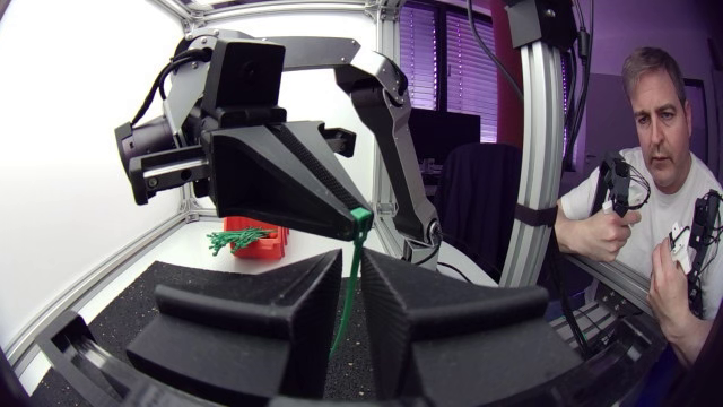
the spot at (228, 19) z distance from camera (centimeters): 72.1
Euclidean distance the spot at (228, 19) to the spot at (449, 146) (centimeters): 172.8
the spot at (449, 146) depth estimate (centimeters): 190.4
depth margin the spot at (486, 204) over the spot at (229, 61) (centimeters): 91.9
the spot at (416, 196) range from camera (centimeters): 45.2
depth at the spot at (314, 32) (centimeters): 76.8
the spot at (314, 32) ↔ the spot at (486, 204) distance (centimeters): 100.1
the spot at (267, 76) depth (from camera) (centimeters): 15.3
